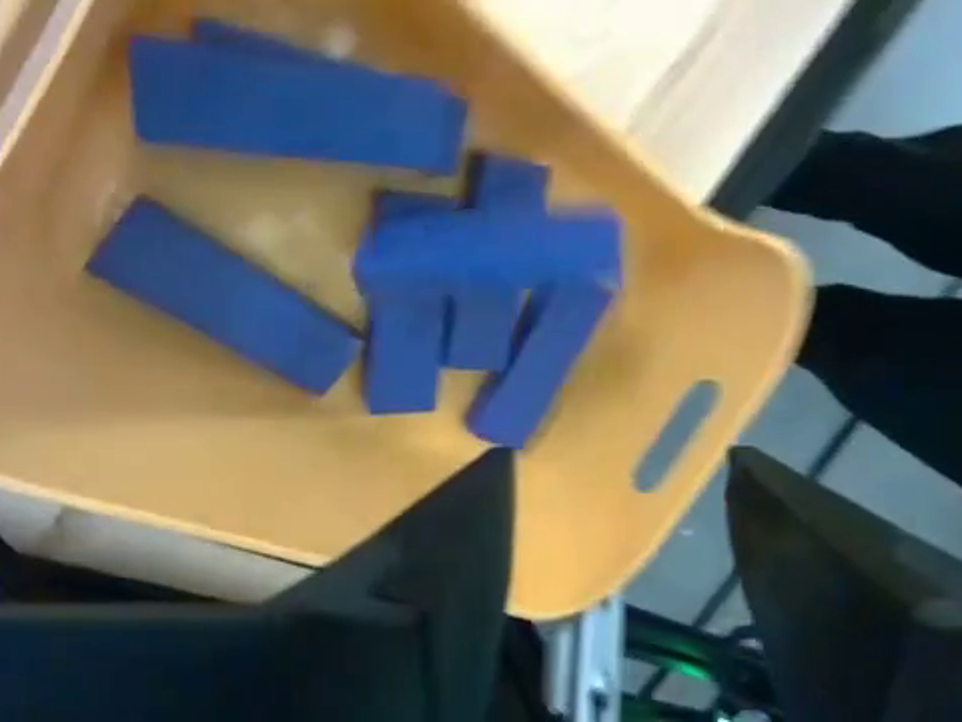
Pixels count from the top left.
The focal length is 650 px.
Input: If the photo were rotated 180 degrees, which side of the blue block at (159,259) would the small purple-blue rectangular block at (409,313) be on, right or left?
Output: left
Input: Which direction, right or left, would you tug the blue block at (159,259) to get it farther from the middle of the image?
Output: left
